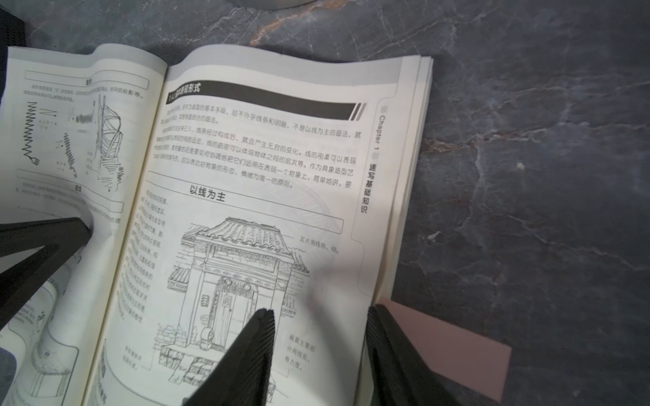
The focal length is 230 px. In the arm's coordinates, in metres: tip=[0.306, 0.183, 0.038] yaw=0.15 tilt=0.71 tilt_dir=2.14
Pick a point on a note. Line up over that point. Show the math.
Note: pixel (446, 348)
Spot straight below the gripper: (333, 314)
Offset right in the image ≈ 0.051 m
Offset up in the image ≈ -0.012 m
Image right, in the arm's axes = (cos(yaw), sin(yaw)) = (cos(0.15), sin(0.15)) = (0.989, 0.149)
Image up, in the arm's axes = (-sin(yaw), cos(yaw)) = (-0.149, 0.989)
Move = offset right * image right + offset up * image up = 0.051 * (0.989, 0.149) + (-0.012) * (-0.149, 0.989) = (0.052, -0.004) m
Goal = tip + move = (0.306, 0.183) + (0.052, -0.004) = (0.358, 0.179) m
Length of the move = sqrt(0.052^2 + (-0.004)^2) = 0.052 m
Already lined up (within 0.02 m)? 0.052 >= 0.02, so no
